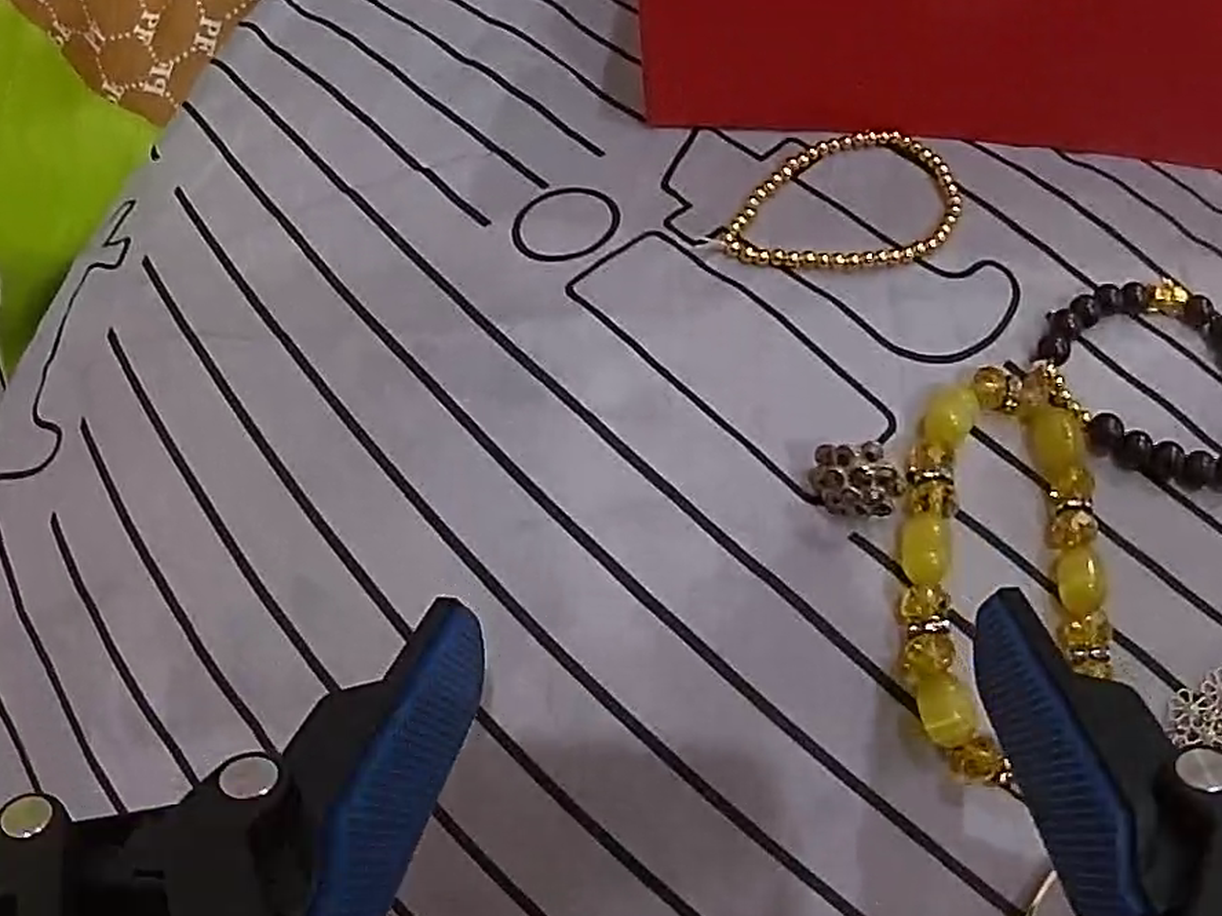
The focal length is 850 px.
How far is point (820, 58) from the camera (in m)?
0.202
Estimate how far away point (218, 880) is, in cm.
5.4
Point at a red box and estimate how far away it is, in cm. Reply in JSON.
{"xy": [999, 48], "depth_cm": 19.6}
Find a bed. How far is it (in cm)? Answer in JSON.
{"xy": [475, 448], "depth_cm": 16.9}
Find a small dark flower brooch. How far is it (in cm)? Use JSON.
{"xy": [850, 478], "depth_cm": 15.8}
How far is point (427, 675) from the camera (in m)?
0.093
